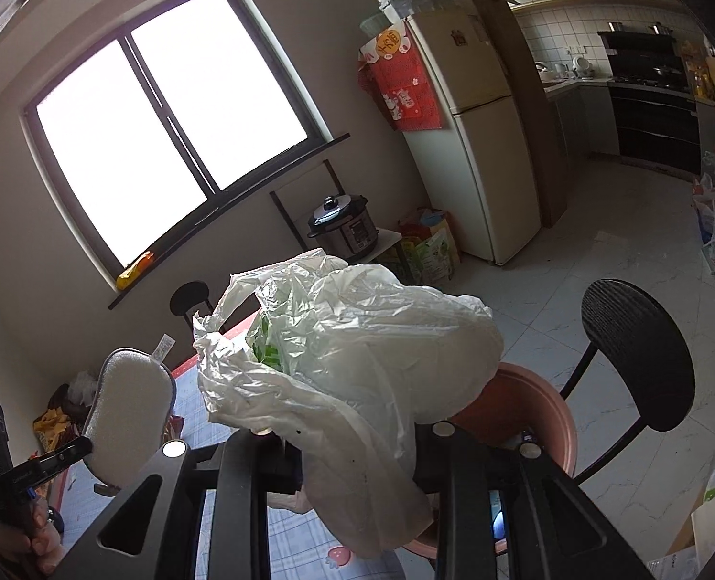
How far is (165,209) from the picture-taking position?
1286mm

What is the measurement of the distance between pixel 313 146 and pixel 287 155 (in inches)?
6.20

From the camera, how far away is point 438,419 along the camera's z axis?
0.083m

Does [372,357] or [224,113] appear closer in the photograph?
[372,357]

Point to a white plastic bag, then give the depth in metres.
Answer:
[352, 362], 0.083 metres

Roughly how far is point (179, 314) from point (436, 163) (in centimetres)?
150.1

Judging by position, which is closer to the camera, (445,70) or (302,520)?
(302,520)

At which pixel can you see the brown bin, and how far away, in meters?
(535, 410), 0.313 meters

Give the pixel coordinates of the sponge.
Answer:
(126, 421)

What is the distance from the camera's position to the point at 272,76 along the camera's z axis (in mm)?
1321

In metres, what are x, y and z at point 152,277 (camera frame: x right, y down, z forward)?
(-1.027, -0.072, 1.221)

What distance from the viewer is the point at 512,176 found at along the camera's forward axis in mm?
1305

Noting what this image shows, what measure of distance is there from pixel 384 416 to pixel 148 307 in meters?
1.597

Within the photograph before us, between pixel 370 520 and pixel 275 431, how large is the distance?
0.129 ft

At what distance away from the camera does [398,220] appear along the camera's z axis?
179.6cm

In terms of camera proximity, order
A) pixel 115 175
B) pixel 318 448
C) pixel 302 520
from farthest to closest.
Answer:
1. pixel 115 175
2. pixel 302 520
3. pixel 318 448

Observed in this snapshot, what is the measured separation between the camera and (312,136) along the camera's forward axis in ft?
5.080

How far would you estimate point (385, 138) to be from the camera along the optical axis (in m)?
1.568

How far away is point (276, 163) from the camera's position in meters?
1.502

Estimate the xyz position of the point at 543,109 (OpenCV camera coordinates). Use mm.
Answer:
(1102, -1072, 1232)
